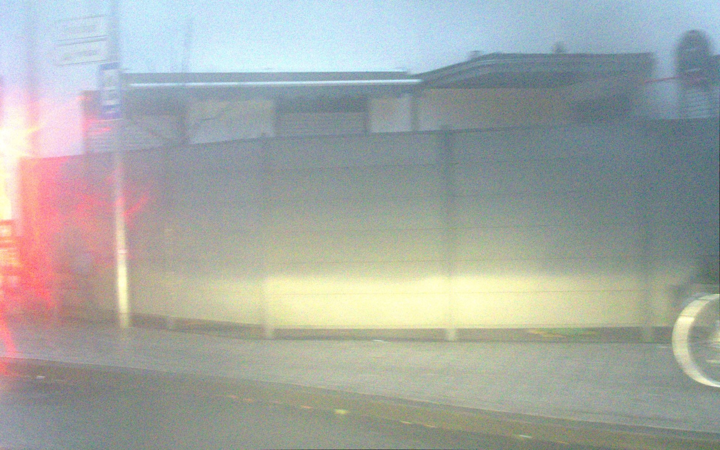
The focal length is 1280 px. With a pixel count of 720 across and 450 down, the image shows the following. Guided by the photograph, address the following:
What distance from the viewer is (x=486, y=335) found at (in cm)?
1237

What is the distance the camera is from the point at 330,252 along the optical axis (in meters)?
12.3

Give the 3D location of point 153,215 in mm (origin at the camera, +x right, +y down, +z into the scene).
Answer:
(-2262, -58, 14225)

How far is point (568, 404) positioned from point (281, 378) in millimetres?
2551

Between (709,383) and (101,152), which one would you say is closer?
(709,383)

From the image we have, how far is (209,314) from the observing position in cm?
1354

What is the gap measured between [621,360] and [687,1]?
601 cm

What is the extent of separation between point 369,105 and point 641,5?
395cm

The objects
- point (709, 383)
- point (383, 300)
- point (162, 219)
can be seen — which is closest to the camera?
point (709, 383)

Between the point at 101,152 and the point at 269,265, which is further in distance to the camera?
the point at 101,152

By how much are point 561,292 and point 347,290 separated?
204cm

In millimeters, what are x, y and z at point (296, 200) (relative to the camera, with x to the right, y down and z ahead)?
(-594, -194, 12367)

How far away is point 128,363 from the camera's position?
1134cm

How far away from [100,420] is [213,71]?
28.7 feet

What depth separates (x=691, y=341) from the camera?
915cm

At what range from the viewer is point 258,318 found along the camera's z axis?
1278cm

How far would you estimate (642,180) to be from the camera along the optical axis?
11.6m

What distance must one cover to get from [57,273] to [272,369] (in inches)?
218

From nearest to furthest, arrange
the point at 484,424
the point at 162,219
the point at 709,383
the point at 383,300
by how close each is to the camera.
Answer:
the point at 484,424 → the point at 709,383 → the point at 383,300 → the point at 162,219

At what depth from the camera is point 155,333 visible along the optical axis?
1395 cm

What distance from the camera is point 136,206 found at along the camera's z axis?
14.1 meters

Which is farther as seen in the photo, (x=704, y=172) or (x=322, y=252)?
(x=322, y=252)

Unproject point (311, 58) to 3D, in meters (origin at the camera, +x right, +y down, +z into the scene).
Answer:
(-0.64, -2.23, 17.78)
